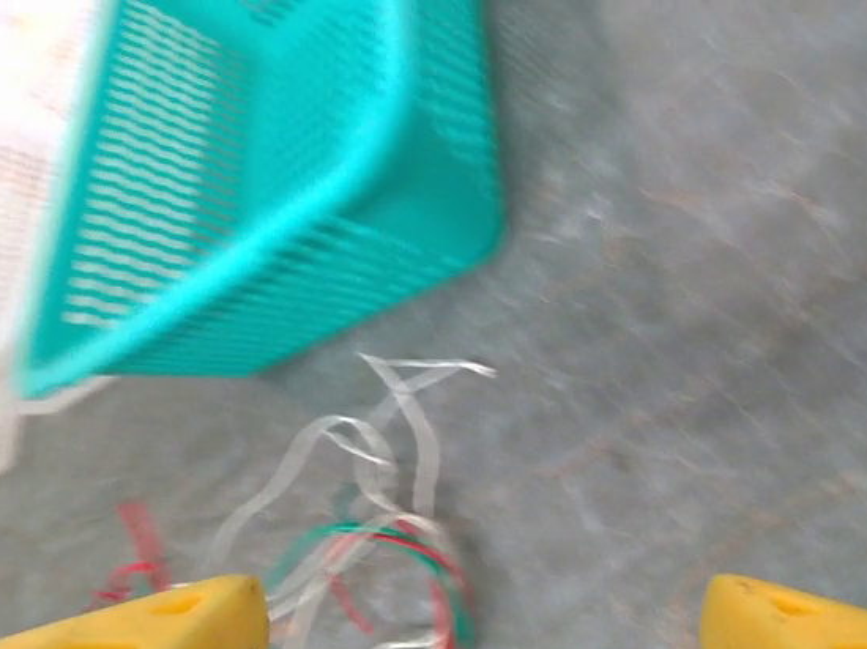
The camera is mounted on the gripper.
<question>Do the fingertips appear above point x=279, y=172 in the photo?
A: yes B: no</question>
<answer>B</answer>
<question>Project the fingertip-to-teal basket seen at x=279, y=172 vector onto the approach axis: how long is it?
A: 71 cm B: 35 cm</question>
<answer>B</answer>
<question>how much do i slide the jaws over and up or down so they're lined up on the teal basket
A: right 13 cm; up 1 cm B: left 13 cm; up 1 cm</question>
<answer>B</answer>
